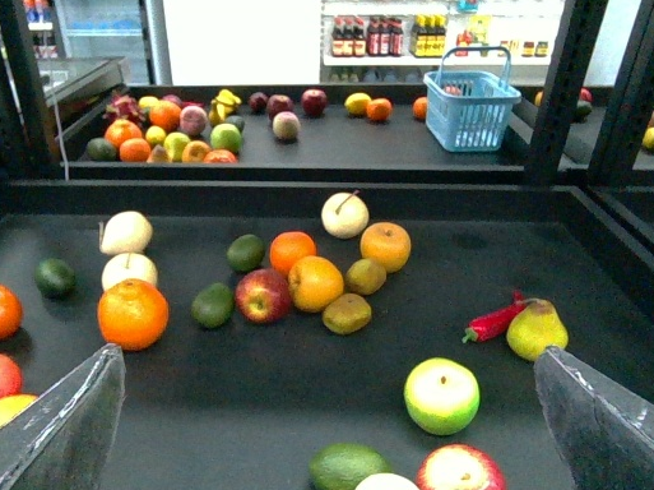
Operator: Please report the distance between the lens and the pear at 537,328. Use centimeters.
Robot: approximately 65.6 centimeters
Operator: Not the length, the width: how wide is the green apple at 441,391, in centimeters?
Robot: approximately 8.1 centimeters
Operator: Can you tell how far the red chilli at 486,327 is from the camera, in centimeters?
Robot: approximately 71.1 centimeters
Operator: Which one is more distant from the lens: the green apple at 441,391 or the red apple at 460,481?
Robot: the green apple
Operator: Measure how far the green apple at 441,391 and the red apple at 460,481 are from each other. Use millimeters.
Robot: approximately 116 millimeters
